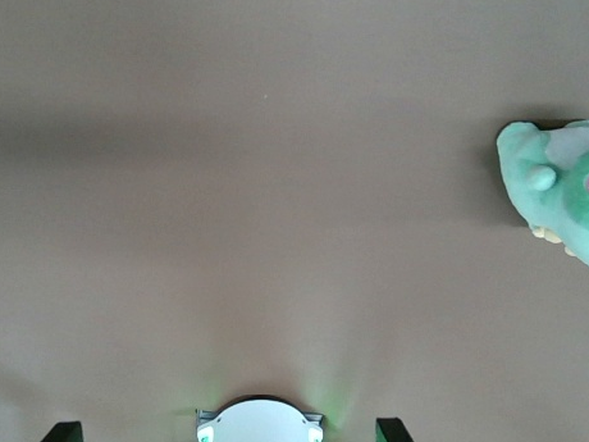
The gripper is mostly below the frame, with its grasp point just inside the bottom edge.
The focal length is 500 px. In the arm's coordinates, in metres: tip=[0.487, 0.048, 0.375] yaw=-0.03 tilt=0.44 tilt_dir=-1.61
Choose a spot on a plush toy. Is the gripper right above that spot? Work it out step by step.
Plush toy: at (588, 182)
Where the gripper would land: (249, 104)
Error right in the image ≈ 0.268 m
Error up in the image ≈ -0.025 m
Image right, in the arm's axes = (cos(yaw), sin(yaw)) = (cos(-0.03), sin(-0.03)) = (1.000, -0.030)
Image up, in the arm's axes = (-sin(yaw), cos(yaw)) = (0.030, 1.000)
Move = error right × image right + error up × image up = 0.268 × (1.000, -0.030) + (-0.025) × (0.030, 1.000) = (0.267, -0.033) m
Goal = tip + move = (0.487, 0.048) + (0.267, -0.033) = (0.754, 0.015) m
Length of the move = √(0.267² + (-0.033)²) = 0.269 m
Lined up (within 0.02 m)? 0.269 ≥ 0.02, so no
